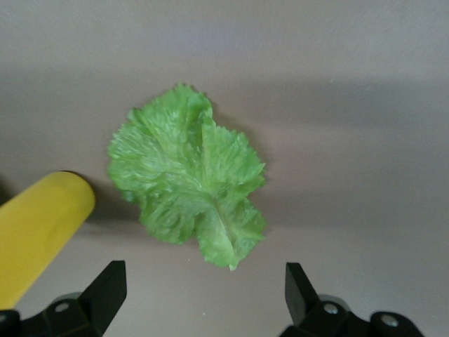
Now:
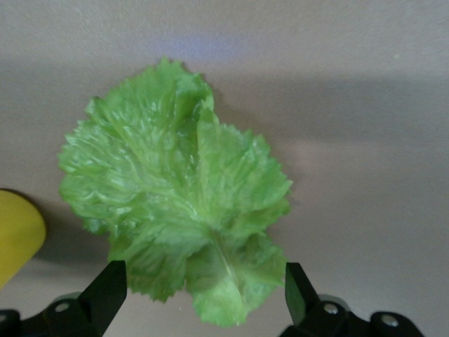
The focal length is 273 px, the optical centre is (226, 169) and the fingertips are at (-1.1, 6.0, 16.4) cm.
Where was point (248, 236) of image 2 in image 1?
[237, 202]
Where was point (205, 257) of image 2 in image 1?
[207, 216]
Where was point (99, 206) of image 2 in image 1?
[135, 182]
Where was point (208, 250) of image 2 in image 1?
[209, 212]
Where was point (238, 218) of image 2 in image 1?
[230, 190]
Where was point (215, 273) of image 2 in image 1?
[214, 228]
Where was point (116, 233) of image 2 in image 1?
[144, 201]
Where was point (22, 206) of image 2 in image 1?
[81, 182]
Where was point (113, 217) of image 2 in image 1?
[143, 190]
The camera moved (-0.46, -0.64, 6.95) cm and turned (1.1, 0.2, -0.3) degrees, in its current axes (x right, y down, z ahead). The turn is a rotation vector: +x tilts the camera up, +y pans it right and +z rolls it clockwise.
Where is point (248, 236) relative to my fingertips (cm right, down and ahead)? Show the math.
Same point in image 1: (237, 202)
Lens distortion: small
Corrected for the turn = (237, 202) rotated by (-1.1, -0.2, 0.3) degrees = (236, 207)
Shift in y = 207 − 236 = -29 px
Pixels from centre = 207 − 169 = 38 px
Depth = (focal length × move down − pixels from centre × move ahead) / shift = (273 × (-0.64) − 38 × 6.95) / (-29) = (-174.72 − 264.1) / (-29) = -438.82 / (-29) = 15.1 cm
Right of the camera = (x − centre x) × depth / focal length = (248 − 226) × 15.1 / 273 = 1.2 cm
Down from the camera = (y − centre y) × depth / focal length = (236 − 169) × 15.1 / 273 = 3.7 cm
From the fingertips = (right, down, depth) − fingertips = (1.2, 3.7, 15.1) − (-1.1, 6.0, 16.4) = (2.3, -2.3, -1.3) cm
Would closing now pinch that exact spot? no
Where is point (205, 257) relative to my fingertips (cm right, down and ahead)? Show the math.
Same point in image 1: (207, 216)
Lens distortion: small
Corrected for the turn = (207, 216) rotated by (-1.1, -0.2, 0.3) degrees = (206, 221)
Shift in y = 221 − 257 = -36 px
Pixels from centre = 221 − 169 = 52 px
Depth = (focal length × move down − pixels from centre × move ahead) / shift = (273 × (-0.64) − 52 × 6.95) / (-36) = (-174.72 − 361.4) / (-36) = -536.12 / (-36) = 14.9 cm
Right of the camera = (x − centre x) × depth / focal length = (205 − 226) × 14.9 / 273 = -1.1 cm
Down from the camera = (y − centre y) × depth / focal length = (257 − 169) × 14.9 / 273 = 4.8 cm
From the fingertips = (right, down, depth) − fingertips = (-1.1, 4.8, 14.9) − (-1.1, 6.0, 16.4) = (0.0, -1.2, -1.5) cm
Would closing now pinch that exact spot? maybe
